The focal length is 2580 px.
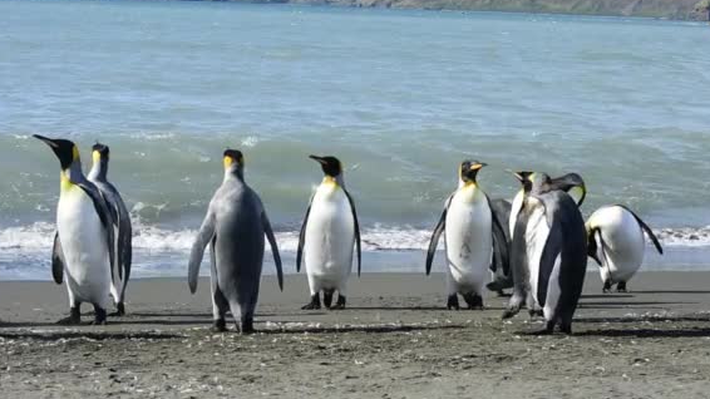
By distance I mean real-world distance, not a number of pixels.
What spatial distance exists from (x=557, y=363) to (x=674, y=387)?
3.40 feet

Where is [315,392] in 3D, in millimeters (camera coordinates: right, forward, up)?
(-163, 10639, -793)

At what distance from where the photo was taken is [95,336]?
43.0 feet

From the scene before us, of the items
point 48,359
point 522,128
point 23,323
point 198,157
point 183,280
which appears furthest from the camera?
point 522,128

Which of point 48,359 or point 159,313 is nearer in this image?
point 48,359

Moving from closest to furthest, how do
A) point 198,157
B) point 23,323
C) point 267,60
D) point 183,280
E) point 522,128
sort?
point 23,323, point 183,280, point 198,157, point 522,128, point 267,60

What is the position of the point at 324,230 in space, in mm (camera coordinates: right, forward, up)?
(-203, 17057, -203)

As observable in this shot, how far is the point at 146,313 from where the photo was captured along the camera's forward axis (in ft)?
51.8

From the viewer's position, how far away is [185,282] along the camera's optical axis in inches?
731

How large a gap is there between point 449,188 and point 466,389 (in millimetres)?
18932

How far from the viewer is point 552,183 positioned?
14356mm

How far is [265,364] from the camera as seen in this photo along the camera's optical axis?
460 inches

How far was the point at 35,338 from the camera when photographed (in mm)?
13008

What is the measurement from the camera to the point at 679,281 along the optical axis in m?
19.8

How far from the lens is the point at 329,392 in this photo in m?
10.6

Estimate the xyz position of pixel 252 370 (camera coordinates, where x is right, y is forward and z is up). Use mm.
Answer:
(-451, 11400, -756)

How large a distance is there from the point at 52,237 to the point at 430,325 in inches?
362

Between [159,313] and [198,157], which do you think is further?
[198,157]

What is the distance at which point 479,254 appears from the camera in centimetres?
1711

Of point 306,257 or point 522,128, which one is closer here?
point 306,257

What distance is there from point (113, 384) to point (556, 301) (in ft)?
11.6

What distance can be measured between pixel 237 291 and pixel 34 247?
863 centimetres

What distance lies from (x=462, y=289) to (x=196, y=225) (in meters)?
8.03
